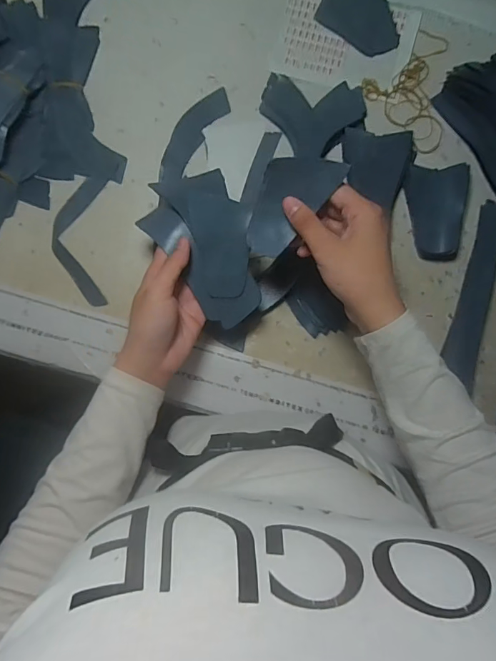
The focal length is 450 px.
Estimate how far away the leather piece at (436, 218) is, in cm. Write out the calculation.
Edges: (436, 169), (436, 261)
Physical size ~ 9.5 cm
Size in the image = 261 - 169 = 92 px
Distance = focal length * physical size / size in the image = 450 * 9.5 / 92 = 46.5 cm
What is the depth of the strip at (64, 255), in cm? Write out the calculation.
Edges: (90, 177), (90, 304)
Physical size ~ 13.3 cm
Size in the image = 304 - 177 = 127 px
Distance = focal length * physical size / size in the image = 450 * 13.3 / 127 = 47.1 cm
